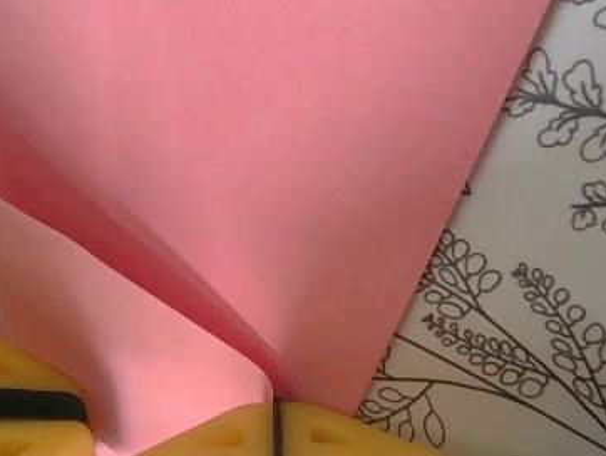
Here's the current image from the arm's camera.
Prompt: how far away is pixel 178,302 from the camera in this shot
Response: Close to 9.9 centimetres.

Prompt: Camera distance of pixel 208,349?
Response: I'd say 9.8 centimetres.

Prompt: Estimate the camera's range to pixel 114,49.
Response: 9.1 centimetres.

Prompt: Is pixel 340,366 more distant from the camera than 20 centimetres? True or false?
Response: False.

